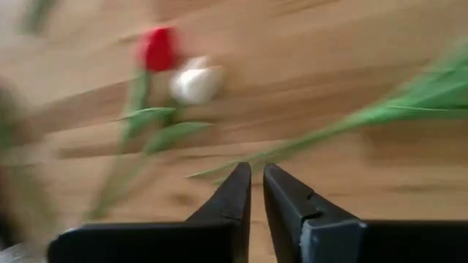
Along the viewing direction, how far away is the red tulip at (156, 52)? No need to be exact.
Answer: approximately 220 mm
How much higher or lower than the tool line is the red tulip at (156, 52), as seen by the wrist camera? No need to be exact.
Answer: 48 mm up
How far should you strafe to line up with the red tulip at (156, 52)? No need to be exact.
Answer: 87 mm left
